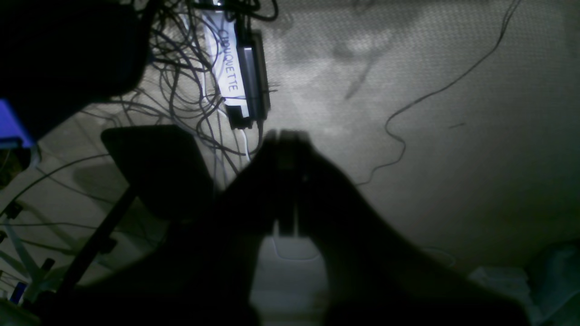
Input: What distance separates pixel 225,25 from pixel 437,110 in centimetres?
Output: 46.0
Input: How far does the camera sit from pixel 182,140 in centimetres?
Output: 61.9
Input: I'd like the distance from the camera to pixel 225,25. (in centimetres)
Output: 45.9
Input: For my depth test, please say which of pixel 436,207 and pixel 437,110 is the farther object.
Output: pixel 436,207
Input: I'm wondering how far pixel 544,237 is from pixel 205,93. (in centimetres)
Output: 109.3
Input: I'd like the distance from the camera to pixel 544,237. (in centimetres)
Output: 77.4
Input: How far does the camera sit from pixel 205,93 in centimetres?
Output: 55.1
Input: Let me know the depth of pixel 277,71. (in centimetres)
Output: 49.1
